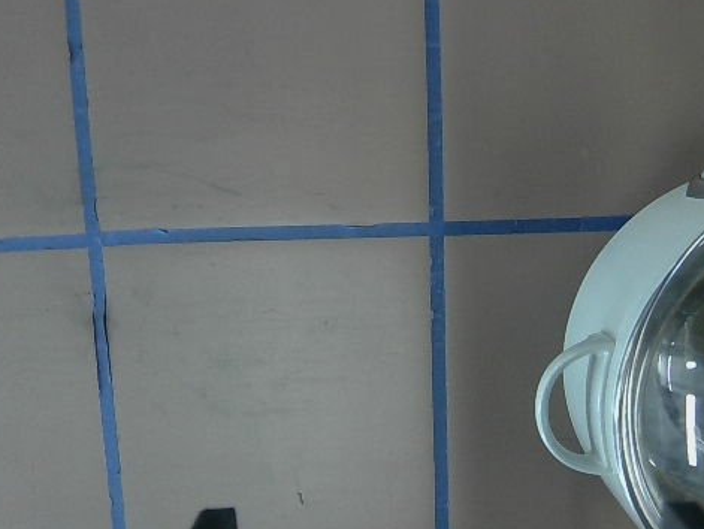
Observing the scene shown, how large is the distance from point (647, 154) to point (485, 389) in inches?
7.64

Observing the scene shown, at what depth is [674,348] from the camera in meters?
0.423

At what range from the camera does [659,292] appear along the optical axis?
329 mm

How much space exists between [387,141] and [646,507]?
27.2 centimetres

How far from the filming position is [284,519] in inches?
20.08

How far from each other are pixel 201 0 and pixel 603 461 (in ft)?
1.244

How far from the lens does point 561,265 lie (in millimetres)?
465

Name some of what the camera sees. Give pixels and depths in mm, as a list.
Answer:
- pot [610, 345]: 346 mm

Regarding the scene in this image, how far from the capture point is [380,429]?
1.620 feet

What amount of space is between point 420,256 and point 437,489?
0.558ft

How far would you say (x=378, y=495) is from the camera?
0.500 meters

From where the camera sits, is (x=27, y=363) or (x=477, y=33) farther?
(x=27, y=363)

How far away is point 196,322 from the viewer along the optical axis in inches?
19.57

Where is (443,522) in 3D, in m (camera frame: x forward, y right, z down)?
(0.498, 0.066, 0.187)

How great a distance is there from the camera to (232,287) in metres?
0.491

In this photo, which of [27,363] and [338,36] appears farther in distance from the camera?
[27,363]

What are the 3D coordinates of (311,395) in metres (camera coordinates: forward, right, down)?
(0.496, -0.029, 0.093)
